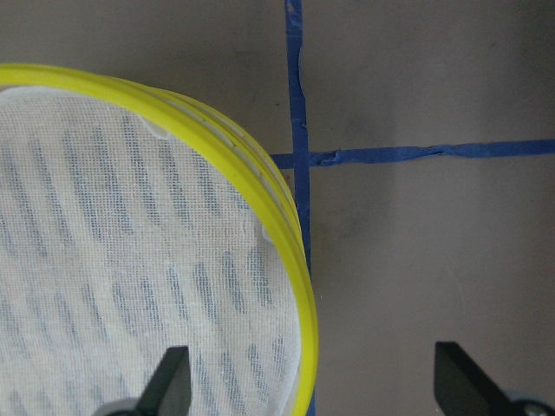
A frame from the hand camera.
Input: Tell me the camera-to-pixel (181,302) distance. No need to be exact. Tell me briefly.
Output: Pixel (181,302) lies at roughly 194 mm from the camera.
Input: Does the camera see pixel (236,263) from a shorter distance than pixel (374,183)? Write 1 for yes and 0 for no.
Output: 1
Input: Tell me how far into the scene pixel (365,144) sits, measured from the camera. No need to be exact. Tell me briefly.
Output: Measured from the camera, pixel (365,144) is 262 mm away.
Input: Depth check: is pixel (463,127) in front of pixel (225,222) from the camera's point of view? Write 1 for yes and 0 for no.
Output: 0
